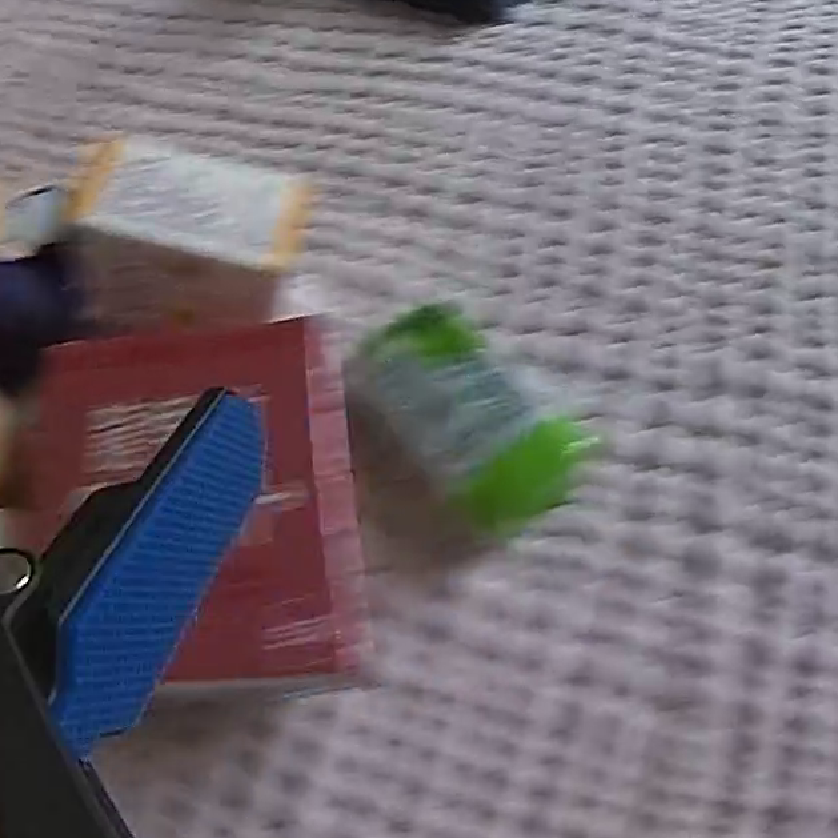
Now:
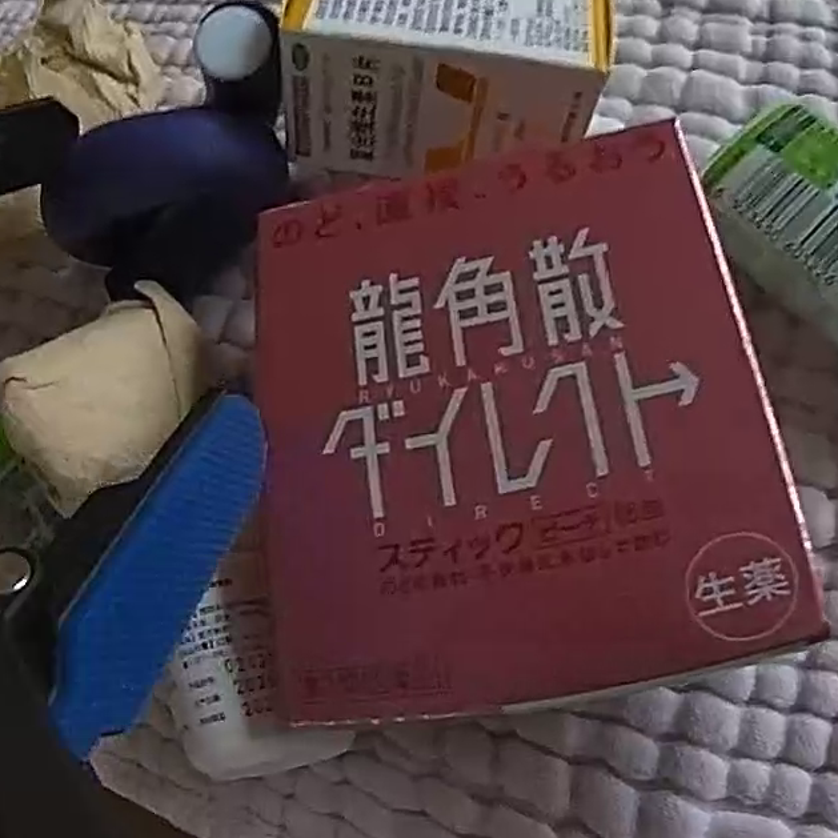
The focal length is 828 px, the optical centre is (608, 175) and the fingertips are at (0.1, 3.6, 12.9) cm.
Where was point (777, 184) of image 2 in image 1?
[401, 363]
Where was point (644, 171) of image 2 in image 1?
[288, 350]
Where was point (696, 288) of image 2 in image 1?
[297, 433]
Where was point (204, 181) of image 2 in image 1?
[21, 314]
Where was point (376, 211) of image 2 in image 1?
[118, 356]
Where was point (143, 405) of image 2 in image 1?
out of view
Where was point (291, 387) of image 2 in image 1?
[49, 465]
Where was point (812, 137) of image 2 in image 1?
[435, 330]
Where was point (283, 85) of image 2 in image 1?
[75, 255]
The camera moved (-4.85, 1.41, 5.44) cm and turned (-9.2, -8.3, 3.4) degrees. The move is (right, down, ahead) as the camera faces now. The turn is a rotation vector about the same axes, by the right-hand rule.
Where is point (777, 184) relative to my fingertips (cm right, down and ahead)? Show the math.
Match in image 1: (401, 363)
Lens distortion: small
Without the rotation = (401, 363) rotated by (9.2, 8.3, -3.4) degrees = (535, 232)
Disparity in x = 535 - 777 = -242 px
Pixels from centre = 535 - 608 = -73 px
Depth = (focal length * move right - pixels from centre * move ahead) / disparity = (828 * (-4.85) - (-73) * 5.44) / (-242) = (-4015.8 - (-397.12)) / (-242) = -3618.68 / (-242) = 15.0 cm
Right of the camera = (x - centre x) * depth / focal length = (777 - 608) * 15.0 / 828 = 3.1 cm
Down from the camera = (y - centre y) * depth / focal length = (184 - 175) * 15.0 / 828 = 0.2 cm
From the fingertips = (right, down, depth) - fingertips = (3.1, 0.2, 15.0) - (0.1, 3.6, 12.9) = (3.0, -3.4, 2.1) cm
Between the fingers? no
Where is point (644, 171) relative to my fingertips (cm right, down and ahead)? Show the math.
Match in image 1: (288, 350)
Lens distortion: too large to triangulate
Estimated depth ~ 12.4 cm
Right of the camera = (x - centre x) * depth / focal length = (644 - 608) * 12.4 / 828 = 0.5 cm
Down from the camera = (y - centre y) * depth / focal length = (171 - 175) * 12.4 / 828 = -0.1 cm
From the fingertips = (right, down, depth) - fingertips = (0.5, -0.1, 12.4) - (0.1, 3.6, 12.9) = (0.4, -3.7, -0.5) cm
Between the fingers? no
